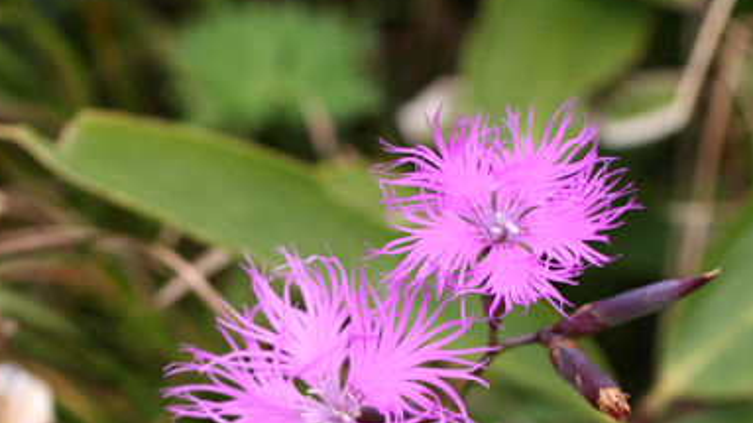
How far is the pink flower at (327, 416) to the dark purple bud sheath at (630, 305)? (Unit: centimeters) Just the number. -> 4.5
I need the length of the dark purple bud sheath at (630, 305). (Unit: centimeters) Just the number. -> 2.4
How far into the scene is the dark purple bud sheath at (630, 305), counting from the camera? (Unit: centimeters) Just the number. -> 22.6
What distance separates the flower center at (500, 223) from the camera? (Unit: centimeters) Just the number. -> 22.4
